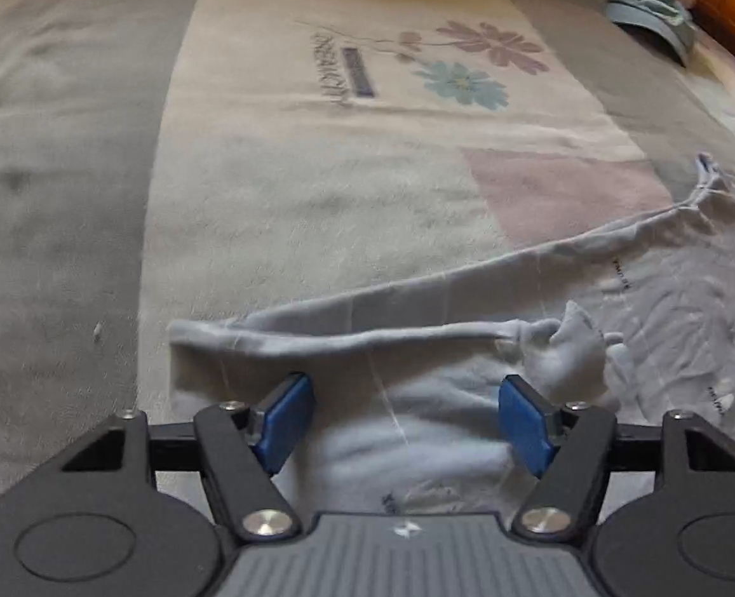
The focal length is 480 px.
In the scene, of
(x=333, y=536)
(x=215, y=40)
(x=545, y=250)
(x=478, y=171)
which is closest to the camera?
(x=333, y=536)

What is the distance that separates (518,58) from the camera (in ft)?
1.232

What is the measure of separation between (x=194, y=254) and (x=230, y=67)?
0.156 m

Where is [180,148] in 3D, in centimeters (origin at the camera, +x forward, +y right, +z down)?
(22.2, -9.8, -7.5)

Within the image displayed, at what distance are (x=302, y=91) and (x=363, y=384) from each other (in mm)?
193

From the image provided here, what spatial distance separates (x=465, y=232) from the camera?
0.747 feet

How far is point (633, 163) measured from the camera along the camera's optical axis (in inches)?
12.11

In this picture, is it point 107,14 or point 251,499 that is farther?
point 107,14

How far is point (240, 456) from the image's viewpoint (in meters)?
0.084

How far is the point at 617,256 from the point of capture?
0.768 feet

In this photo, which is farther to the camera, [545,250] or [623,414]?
[545,250]

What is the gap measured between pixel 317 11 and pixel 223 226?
26.1 cm

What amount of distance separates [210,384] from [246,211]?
0.085 m

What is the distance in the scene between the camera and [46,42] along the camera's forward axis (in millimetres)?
266

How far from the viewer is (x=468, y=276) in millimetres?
201

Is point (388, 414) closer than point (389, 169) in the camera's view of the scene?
Yes

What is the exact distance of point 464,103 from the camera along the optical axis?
0.304 metres

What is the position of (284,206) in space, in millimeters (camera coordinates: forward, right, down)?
(214, -39, -42)

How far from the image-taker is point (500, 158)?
27.3cm

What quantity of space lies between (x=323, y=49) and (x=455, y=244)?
0.194m

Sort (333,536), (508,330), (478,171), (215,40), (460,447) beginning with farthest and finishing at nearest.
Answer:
(215,40) > (478,171) > (508,330) > (460,447) > (333,536)

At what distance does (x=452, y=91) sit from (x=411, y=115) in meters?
0.058

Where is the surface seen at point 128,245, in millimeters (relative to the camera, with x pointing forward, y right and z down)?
(185, -104, -21)
